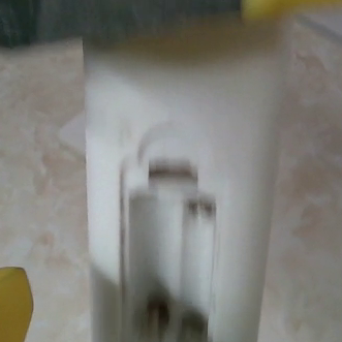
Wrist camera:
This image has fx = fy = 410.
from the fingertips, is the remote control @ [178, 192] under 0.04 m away Yes
